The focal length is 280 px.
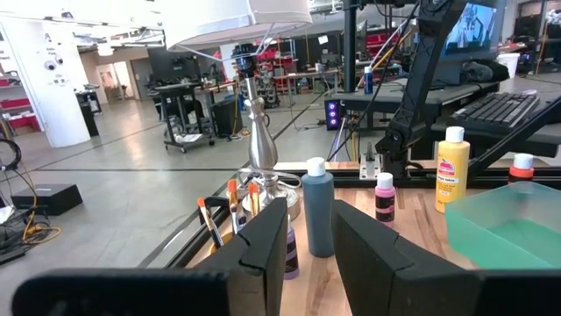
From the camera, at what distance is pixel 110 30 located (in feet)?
17.069

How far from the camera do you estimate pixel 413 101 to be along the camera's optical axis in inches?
22.63

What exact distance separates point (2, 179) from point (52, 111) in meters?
1.559

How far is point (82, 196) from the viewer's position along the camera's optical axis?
10.059ft

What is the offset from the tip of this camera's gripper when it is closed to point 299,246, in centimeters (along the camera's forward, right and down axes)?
(39.2, 1.9, 13.2)

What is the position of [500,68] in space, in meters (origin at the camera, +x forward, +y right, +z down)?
(1.085, 0.842, -0.358)

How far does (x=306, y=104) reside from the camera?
5795mm

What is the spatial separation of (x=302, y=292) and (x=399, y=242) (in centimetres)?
37.0

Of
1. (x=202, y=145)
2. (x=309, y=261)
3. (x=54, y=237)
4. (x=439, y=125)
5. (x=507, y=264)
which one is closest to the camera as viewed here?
(x=507, y=264)

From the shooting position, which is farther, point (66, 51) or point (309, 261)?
point (66, 51)

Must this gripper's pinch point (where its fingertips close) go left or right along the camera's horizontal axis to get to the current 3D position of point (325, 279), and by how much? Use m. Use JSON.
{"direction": "right", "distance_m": 0.053}

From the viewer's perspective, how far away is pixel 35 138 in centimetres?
546.3

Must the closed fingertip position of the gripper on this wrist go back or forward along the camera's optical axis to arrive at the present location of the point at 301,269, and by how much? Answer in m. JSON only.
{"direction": "forward", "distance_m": 0.336}

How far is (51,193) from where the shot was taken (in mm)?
2744

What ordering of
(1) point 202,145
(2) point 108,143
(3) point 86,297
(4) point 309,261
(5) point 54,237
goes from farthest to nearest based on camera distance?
(2) point 108,143 → (1) point 202,145 → (5) point 54,237 → (4) point 309,261 → (3) point 86,297

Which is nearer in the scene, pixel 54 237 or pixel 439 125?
pixel 439 125

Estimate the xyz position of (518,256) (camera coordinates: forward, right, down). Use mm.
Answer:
(347, 291, 118)

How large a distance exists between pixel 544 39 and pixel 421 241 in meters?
5.711

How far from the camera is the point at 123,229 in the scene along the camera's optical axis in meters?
2.325

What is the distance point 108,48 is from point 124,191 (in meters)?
3.704

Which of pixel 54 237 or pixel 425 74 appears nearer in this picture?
pixel 425 74

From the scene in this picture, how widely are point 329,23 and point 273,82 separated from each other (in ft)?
4.828

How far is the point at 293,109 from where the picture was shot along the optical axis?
18.724 ft

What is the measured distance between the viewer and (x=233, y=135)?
187.25 inches

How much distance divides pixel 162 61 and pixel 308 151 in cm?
254.4

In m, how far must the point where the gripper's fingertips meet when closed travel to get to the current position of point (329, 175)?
0.332

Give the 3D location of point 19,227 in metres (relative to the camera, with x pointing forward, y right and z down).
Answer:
(2.515, -2.356, 0.600)
